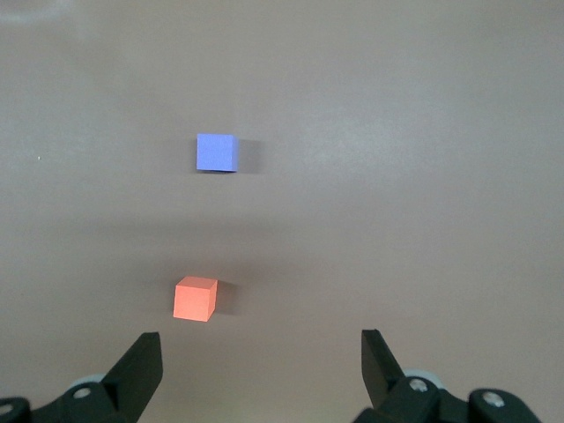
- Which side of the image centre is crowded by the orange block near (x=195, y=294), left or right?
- left
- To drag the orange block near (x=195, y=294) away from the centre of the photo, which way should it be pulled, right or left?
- left
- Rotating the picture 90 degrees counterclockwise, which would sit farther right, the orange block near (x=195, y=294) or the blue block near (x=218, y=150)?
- the orange block
